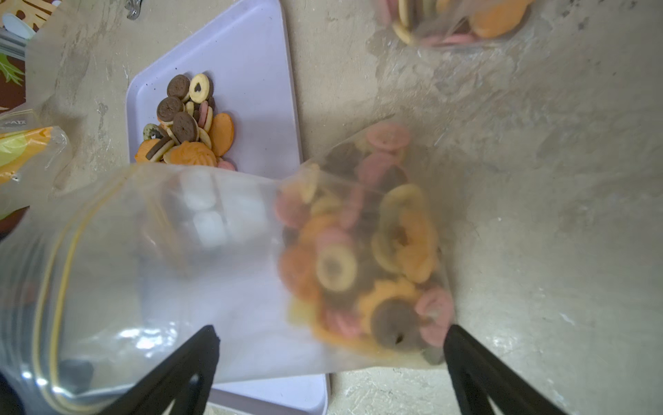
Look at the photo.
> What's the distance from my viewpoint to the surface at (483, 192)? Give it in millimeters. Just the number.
157
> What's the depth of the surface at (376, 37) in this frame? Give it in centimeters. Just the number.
18.8
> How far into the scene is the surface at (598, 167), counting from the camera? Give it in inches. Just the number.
5.2
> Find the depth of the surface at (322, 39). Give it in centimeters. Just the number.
20.9
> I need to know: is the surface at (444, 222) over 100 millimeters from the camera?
yes
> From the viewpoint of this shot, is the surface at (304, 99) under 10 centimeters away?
no
